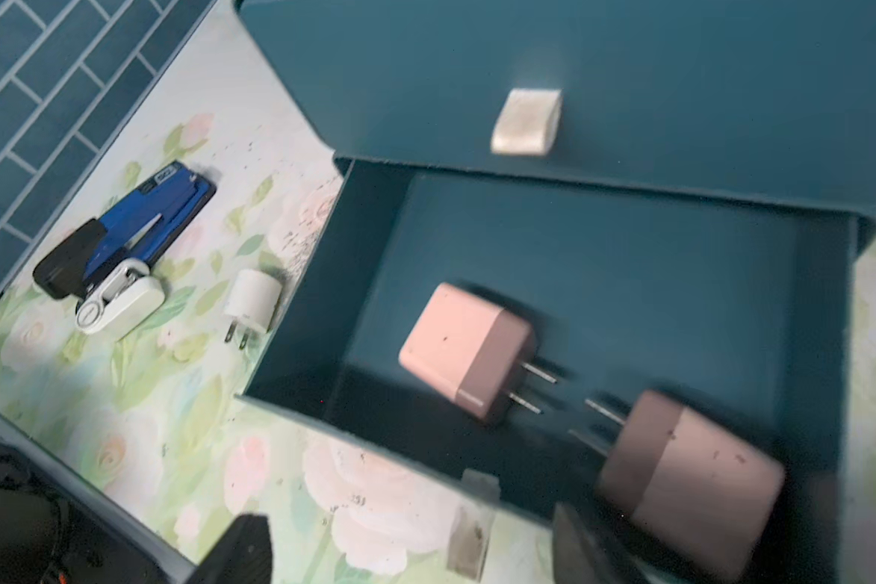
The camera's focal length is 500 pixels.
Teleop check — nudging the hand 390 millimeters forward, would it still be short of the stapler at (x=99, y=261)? no
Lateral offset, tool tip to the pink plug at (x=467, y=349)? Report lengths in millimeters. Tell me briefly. 29 millimeters to the right.
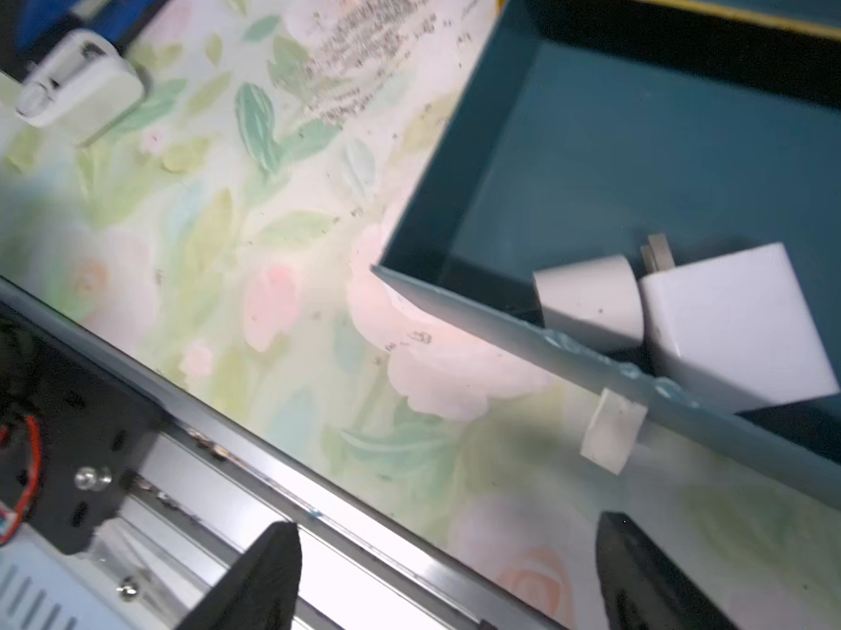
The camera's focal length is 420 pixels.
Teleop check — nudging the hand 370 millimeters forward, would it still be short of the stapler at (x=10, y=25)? no
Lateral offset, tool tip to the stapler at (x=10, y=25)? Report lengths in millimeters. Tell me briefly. 244 millimeters to the left.
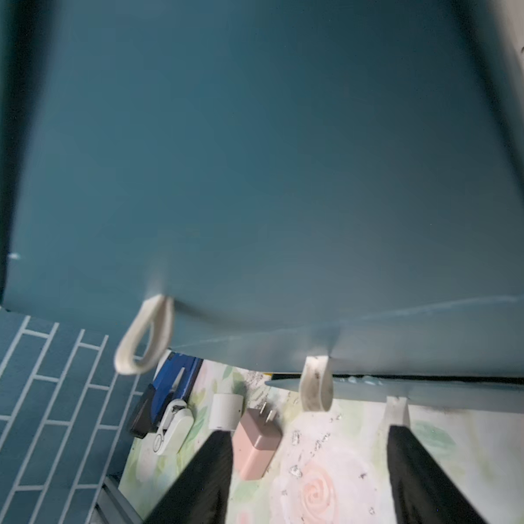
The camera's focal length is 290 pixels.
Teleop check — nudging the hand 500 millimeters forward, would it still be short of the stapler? no
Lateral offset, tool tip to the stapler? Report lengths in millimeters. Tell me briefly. 204 millimeters to the left.
